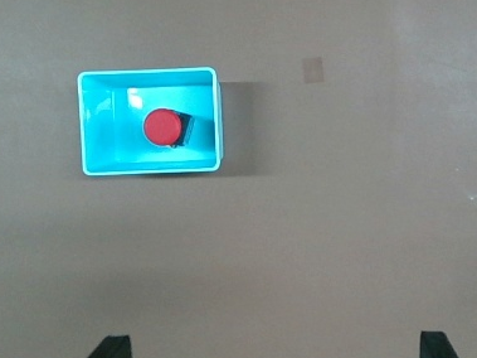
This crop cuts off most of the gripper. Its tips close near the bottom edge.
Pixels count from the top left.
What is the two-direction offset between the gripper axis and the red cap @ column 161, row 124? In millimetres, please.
Left: 142 millimetres, up: 70 millimetres.
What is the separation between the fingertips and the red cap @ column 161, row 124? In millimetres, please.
379 millimetres.
